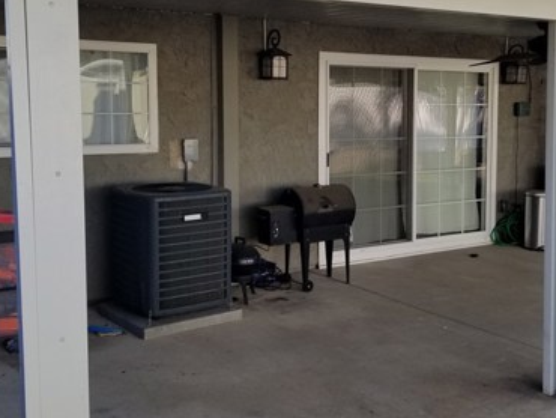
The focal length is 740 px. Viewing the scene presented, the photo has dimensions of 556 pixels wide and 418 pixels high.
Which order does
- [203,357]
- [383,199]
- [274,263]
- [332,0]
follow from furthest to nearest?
[383,199] → [274,263] → [203,357] → [332,0]

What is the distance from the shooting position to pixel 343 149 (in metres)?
7.41

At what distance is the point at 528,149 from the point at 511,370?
480 cm

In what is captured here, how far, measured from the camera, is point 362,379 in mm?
4464

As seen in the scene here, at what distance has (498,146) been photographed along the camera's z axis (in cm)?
850

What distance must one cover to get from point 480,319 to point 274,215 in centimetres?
185

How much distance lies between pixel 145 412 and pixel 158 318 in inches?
53.5

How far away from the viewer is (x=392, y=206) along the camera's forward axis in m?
7.89

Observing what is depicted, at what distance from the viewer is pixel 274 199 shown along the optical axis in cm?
679

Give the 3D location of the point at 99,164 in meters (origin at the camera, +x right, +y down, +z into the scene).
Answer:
(-1.41, -0.35, 5.89)

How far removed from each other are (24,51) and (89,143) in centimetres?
355

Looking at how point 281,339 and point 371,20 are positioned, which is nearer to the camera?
point 281,339

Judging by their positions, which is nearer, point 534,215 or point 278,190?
point 278,190

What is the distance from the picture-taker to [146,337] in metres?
5.18

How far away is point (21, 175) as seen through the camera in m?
2.40

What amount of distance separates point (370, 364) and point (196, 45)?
3.06m

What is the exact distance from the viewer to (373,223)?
776cm

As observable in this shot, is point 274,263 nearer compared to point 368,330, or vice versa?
point 368,330

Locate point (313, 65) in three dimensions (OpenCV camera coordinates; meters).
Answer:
(0.33, -1.35, 6.92)

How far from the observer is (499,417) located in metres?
3.94

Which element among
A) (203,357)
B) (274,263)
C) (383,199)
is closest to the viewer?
(203,357)

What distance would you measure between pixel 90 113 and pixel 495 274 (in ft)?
13.1

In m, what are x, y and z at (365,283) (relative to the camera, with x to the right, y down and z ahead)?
(0.79, 0.66, 6.71)
